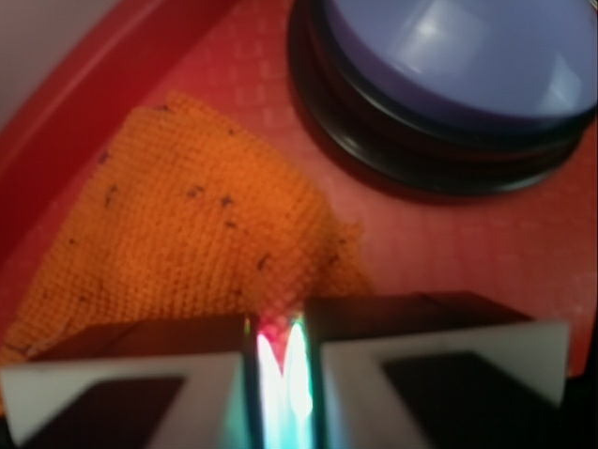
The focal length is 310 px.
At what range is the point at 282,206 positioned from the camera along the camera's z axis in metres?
0.076

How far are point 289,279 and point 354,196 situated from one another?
0.030 meters

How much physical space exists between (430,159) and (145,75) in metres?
0.084

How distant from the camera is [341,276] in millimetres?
76

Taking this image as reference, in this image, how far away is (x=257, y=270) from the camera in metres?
0.073

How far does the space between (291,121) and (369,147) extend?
0.088 feet

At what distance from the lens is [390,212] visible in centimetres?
8.6

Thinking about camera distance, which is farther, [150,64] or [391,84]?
[150,64]

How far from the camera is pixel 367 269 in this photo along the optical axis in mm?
82

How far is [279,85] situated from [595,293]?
0.361 feet

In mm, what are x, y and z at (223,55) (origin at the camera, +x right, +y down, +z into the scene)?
(-23, -52, 94)

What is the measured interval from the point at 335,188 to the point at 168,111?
0.053m

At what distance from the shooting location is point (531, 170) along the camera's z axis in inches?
2.82

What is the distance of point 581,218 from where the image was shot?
0.085 meters

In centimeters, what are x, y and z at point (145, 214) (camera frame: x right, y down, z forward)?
(-3.9, -0.3, 7.7)

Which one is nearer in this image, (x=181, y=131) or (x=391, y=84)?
(x=391, y=84)

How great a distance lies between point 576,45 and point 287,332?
8.5cm

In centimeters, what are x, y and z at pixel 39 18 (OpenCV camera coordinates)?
(-6.6, -5.3, 6.7)

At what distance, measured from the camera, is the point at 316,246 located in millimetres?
74

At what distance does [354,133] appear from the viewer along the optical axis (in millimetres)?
75
